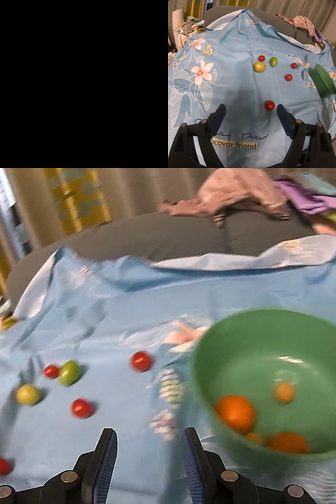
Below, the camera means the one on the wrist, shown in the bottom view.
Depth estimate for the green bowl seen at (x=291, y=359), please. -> 27.5 cm
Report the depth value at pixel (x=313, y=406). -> 22.1 cm
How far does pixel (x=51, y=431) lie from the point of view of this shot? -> 26.4 cm
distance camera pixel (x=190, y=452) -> 9.1 cm
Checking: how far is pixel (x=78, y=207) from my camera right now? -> 88.4 cm
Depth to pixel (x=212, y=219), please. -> 57.5 cm
